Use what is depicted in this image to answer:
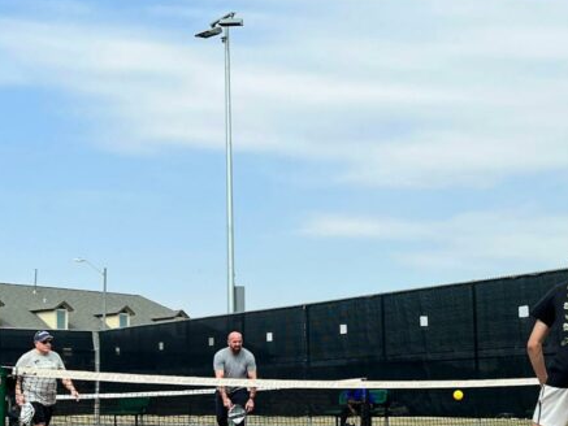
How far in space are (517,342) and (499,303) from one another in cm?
86

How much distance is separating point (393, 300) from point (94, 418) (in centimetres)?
1273

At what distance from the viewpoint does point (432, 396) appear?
22.1 metres

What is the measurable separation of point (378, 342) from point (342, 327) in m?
1.33

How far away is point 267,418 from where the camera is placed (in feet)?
88.4

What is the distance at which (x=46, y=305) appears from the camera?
73747mm

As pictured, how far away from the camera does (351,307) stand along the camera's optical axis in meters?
25.5

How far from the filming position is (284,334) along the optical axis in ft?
91.2

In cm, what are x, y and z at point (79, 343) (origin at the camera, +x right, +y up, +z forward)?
(-710, -459, 4271)

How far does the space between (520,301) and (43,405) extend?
10.3 meters

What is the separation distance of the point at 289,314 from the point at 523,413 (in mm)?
8612

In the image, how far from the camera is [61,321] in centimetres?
7101

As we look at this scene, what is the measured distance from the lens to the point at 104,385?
3641 cm

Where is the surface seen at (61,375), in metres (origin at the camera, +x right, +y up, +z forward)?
(-2.22, -1.64, 12.24)

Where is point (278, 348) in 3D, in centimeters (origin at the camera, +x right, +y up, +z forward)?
(-13, -316, 2798)

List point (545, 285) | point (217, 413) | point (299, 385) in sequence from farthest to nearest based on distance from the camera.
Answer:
point (545, 285) → point (217, 413) → point (299, 385)

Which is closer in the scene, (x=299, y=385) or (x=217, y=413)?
(x=299, y=385)

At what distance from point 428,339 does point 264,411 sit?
18.4 ft

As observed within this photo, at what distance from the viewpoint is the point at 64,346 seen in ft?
140

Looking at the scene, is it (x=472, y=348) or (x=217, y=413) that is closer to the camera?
(x=217, y=413)

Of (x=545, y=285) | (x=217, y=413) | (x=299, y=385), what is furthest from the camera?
(x=545, y=285)

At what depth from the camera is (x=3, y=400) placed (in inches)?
430
